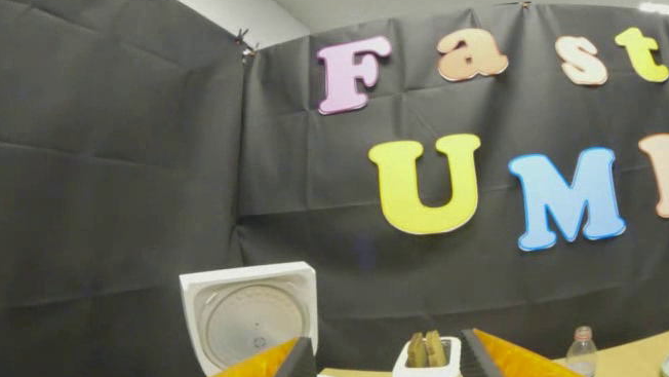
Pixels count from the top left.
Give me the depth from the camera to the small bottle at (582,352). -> 35.8 centimeters
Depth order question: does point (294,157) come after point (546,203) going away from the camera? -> yes
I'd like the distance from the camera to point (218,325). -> 49.4 centimeters
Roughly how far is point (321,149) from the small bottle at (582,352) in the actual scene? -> 102.2 centimeters
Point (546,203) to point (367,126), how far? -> 64.8 centimeters
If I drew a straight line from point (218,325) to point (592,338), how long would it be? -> 95.6 centimeters
